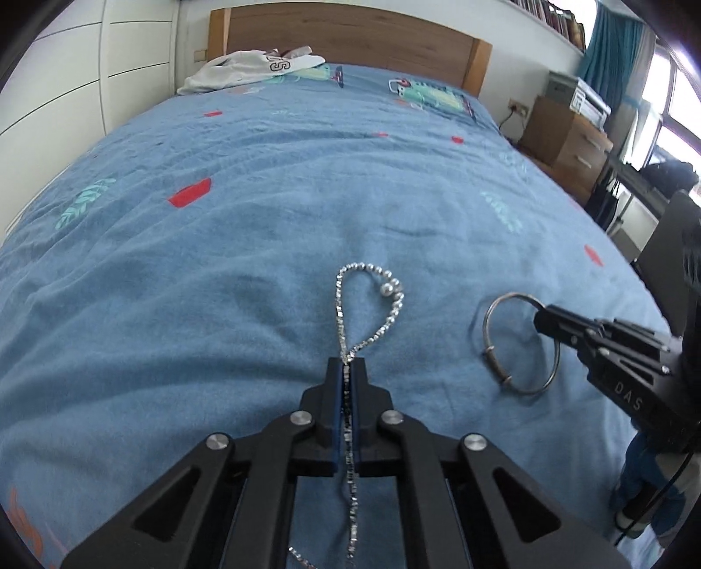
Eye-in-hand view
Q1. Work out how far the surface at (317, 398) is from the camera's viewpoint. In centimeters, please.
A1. 9.1 centimeters or so.

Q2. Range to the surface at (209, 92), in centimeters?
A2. Depth: 65.3 centimeters.

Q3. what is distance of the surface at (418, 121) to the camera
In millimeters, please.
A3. Looks like 546 millimeters.

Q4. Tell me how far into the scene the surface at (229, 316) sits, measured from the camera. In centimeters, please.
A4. Roughly 13.2 centimeters.

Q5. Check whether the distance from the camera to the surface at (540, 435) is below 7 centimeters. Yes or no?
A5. No

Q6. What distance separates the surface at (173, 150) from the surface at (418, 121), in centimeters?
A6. Approximately 54.6 centimeters.

